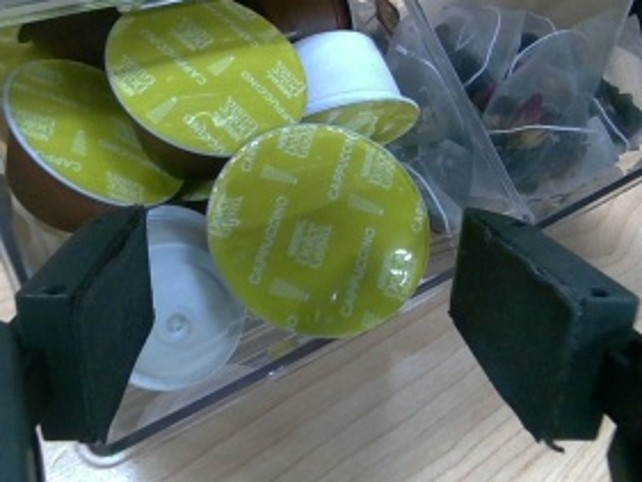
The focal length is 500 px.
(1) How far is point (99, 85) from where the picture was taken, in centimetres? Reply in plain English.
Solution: The z-distance from the camera to point (99, 85) is 14.3 centimetres.
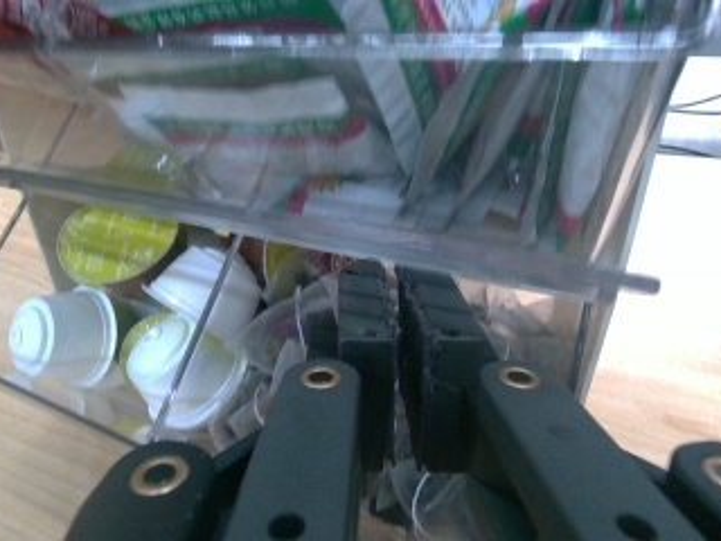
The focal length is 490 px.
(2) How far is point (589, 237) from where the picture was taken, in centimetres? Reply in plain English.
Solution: The z-distance from the camera to point (589, 237) is 10.0 centimetres.
